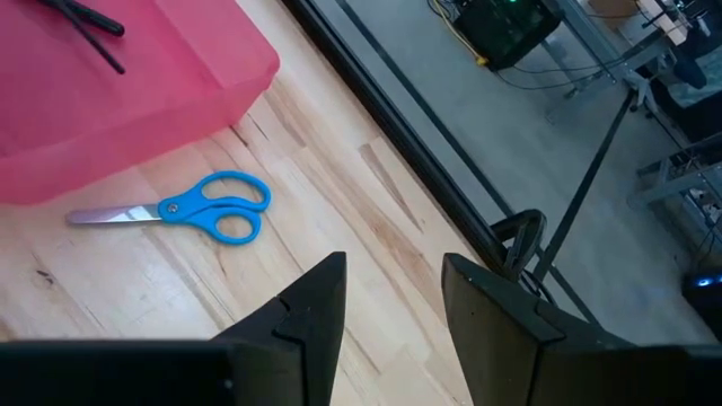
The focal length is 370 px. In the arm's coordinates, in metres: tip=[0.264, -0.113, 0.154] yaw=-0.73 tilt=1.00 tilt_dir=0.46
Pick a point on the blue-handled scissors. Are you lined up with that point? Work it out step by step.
Blue-handled scissors: pixel (188, 209)
Going straight down, the gripper lands at: (247, 349)
Offset right in the image ≈ -0.056 m
Offset up in the image ≈ 0.085 m
Image right, in the arm's axes = (cos(yaw), sin(yaw)) = (cos(-0.73), sin(-0.73)) = (0.745, -0.667)
Image up, in the arm's axes = (-sin(yaw), cos(yaw)) = (0.667, 0.745)
Move = offset right × image right + offset up × image up = -0.056 × (0.745, -0.667) + 0.085 × (0.667, 0.745) = (0.015, 0.101) m
New position = tip + move = (0.264, -0.113) + (0.015, 0.101) = (0.279, -0.012) m
Distance to move = √(0.015² + 0.101²) = 0.102 m
Lined up (within 0.02 m)? 0.102 ≥ 0.02, so no
